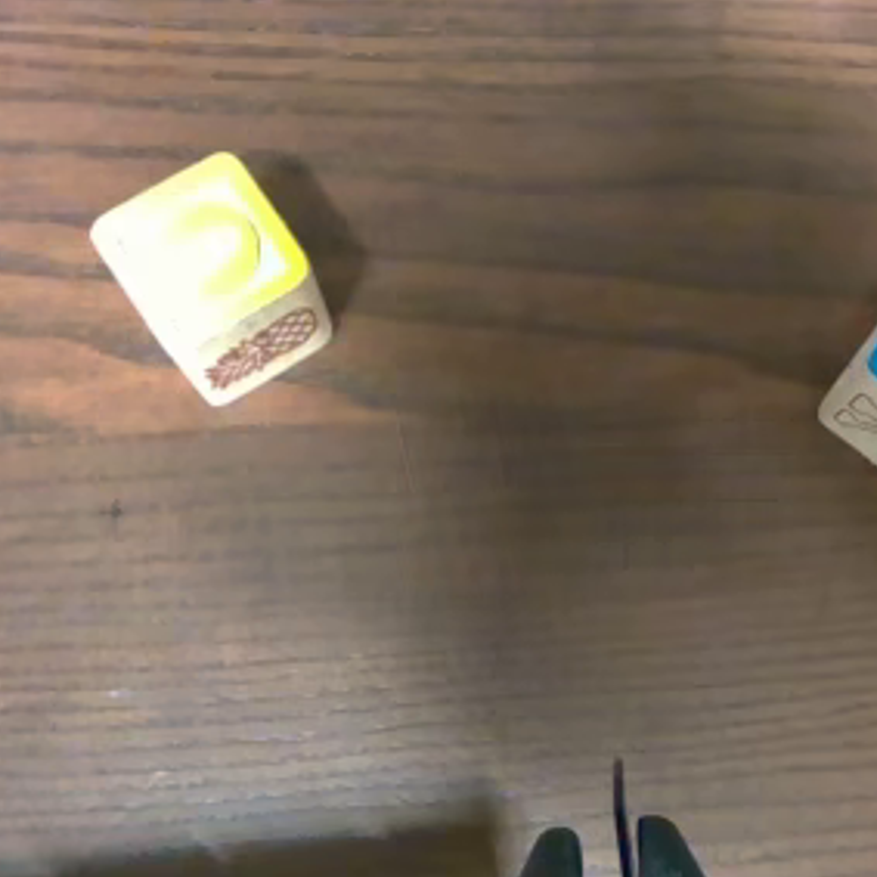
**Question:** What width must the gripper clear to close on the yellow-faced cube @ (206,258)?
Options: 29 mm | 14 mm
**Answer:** 29 mm

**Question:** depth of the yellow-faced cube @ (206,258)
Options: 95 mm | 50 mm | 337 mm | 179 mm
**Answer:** 179 mm

